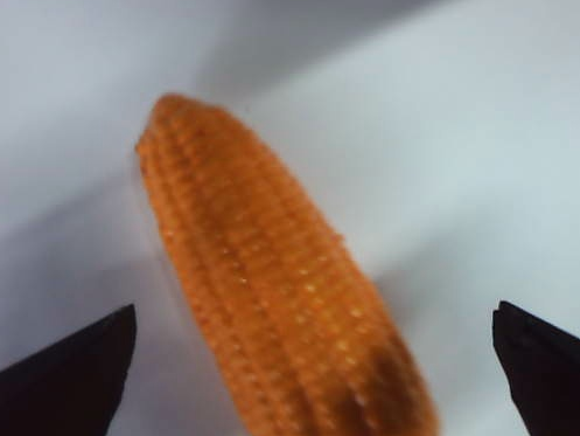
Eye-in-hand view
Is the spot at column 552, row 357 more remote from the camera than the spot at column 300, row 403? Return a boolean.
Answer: false
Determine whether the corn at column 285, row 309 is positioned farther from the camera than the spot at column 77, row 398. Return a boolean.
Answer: true
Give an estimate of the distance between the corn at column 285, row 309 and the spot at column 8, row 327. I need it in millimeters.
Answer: 109 mm
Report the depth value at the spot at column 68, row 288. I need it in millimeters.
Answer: 196 mm
